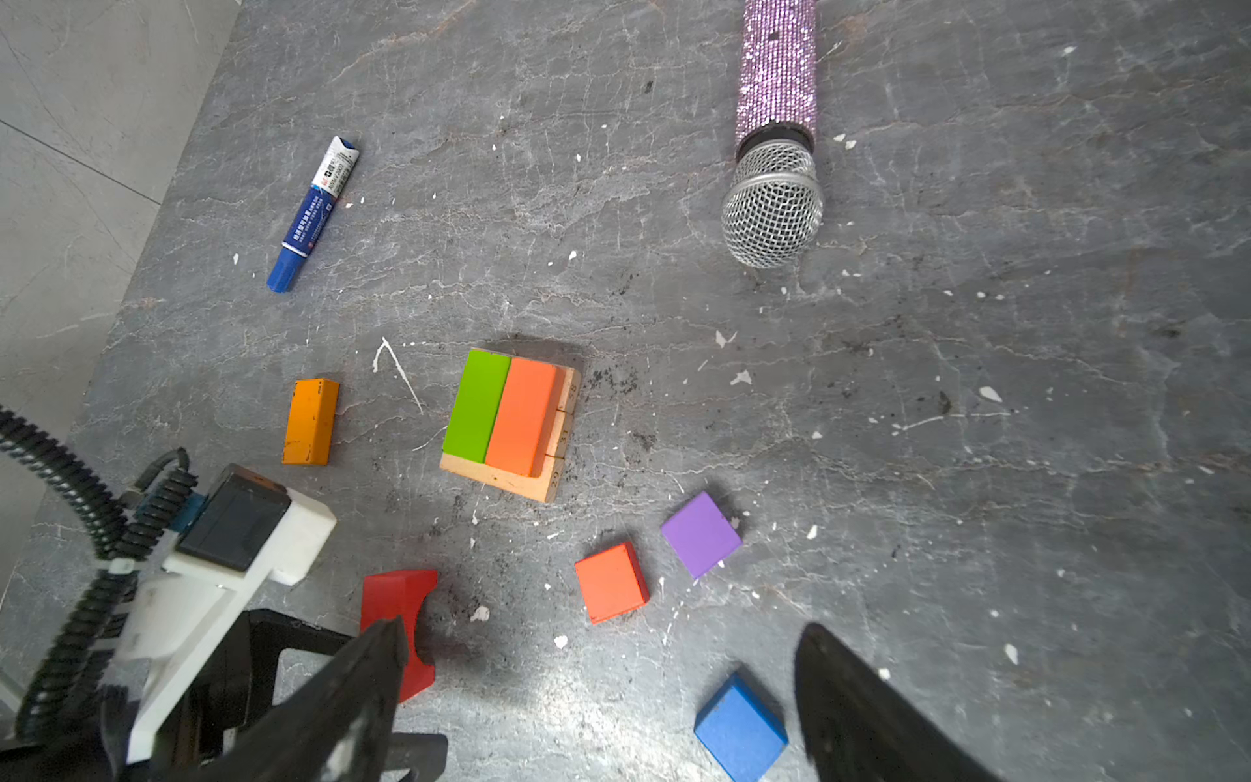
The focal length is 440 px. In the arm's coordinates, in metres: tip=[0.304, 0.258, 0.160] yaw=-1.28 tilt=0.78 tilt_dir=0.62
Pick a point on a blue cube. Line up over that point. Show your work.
Blue cube: pixel (740, 731)
Going straight down, the gripper lands at: (680, 567)
Offset right in the image ≈ 0.026 m
Offset up in the image ≈ -0.063 m
Image right, in the arm's axes = (cos(yaw), sin(yaw)) = (cos(-1.28), sin(-1.28)) = (0.287, -0.958)
Image up, in the arm's axes = (-sin(yaw), cos(yaw)) = (0.958, 0.287)
Move = offset right × image right + offset up × image up = 0.026 × (0.287, -0.958) + (-0.063) × (0.958, 0.287) = (-0.053, -0.043) m
New position = tip + move = (0.304, 0.258) + (-0.053, -0.043) = (0.251, 0.215) m
Length of the move = √((-0.053)² + (-0.043)²) = 0.068 m
Lined up before the move (within 0.02 m)? 0.068 ≥ 0.02, so no
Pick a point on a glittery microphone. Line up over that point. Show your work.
Glittery microphone: pixel (771, 210)
Going straight down, the gripper lands at: (680, 567)
Offset right in the image ≈ 0.059 m
Offset up in the image ≈ 0.156 m
Image right, in the arm's axes = (cos(yaw), sin(yaw)) = (cos(-1.28), sin(-1.28)) = (0.287, -0.958)
Image up, in the arm's axes = (-sin(yaw), cos(yaw)) = (0.958, 0.287)
Move = offset right × image right + offset up × image up = 0.059 × (0.287, -0.958) + 0.156 × (0.958, 0.287) = (0.166, -0.012) m
New position = tip + move = (0.304, 0.258) + (0.166, -0.012) = (0.470, 0.246) m
Length of the move = √(0.166² + (-0.012)²) = 0.166 m
Lined up before the move (within 0.02 m)? 0.166 ≥ 0.02, so no
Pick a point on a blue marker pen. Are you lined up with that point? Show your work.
Blue marker pen: pixel (341, 156)
Going straight down, the gripper lands at: (680, 567)
Offset right in the image ≈ -0.256 m
Offset up in the image ≈ 0.296 m
Image right, in the arm's axes = (cos(yaw), sin(yaw)) = (cos(-1.28), sin(-1.28)) = (0.287, -0.958)
Image up, in the arm's axes = (-sin(yaw), cos(yaw)) = (0.958, 0.287)
Move = offset right × image right + offset up × image up = -0.256 × (0.287, -0.958) + 0.296 × (0.958, 0.287) = (0.210, 0.330) m
New position = tip + move = (0.304, 0.258) + (0.210, 0.330) = (0.514, 0.588) m
Length of the move = √(0.210² + 0.330²) = 0.391 m
Lined up (within 0.02 m)? 0.391 ≥ 0.02, so no
